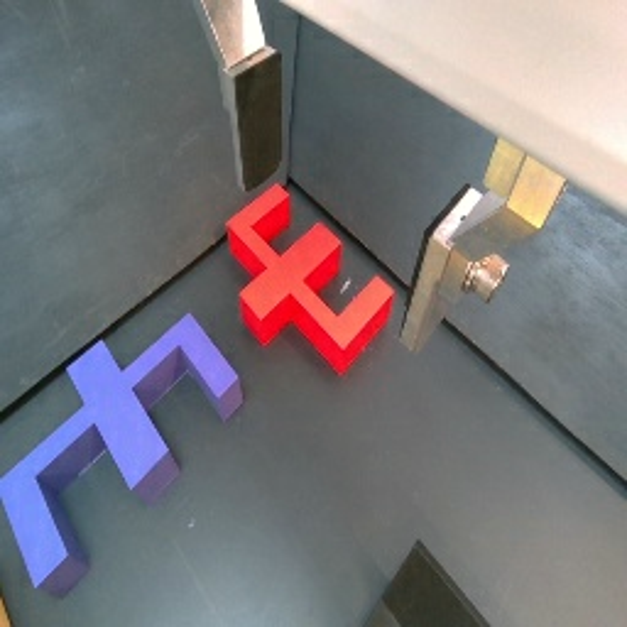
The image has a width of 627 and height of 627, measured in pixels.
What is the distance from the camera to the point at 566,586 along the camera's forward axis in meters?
0.256

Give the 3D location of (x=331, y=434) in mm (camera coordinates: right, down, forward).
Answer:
(20, 71, 305)

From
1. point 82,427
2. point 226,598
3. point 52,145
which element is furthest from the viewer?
point 52,145

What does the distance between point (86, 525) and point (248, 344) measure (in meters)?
0.158

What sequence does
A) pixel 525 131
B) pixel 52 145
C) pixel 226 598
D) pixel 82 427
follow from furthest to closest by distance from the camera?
pixel 52 145 > pixel 82 427 > pixel 226 598 > pixel 525 131

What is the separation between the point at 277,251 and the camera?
0.398m

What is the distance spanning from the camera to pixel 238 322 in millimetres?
355

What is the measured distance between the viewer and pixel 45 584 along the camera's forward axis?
0.758 feet

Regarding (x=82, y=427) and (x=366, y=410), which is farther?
(x=366, y=410)

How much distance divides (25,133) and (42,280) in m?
0.088

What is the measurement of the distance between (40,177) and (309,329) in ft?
0.791

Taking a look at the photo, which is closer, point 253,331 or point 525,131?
point 525,131

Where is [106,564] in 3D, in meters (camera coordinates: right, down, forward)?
(-0.137, 0.128, 0.260)

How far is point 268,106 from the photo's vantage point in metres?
0.159

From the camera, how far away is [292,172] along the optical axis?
0.442 m

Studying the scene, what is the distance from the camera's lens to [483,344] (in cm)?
33.4

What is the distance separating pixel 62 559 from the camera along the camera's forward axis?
0.766 feet

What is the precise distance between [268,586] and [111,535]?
115 millimetres

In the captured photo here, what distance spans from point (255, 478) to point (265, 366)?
0.245ft

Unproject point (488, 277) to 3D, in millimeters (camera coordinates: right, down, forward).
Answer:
(61, -10, 129)

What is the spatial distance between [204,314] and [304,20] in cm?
27.4

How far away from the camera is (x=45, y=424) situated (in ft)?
1.006

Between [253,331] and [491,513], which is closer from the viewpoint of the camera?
[491,513]
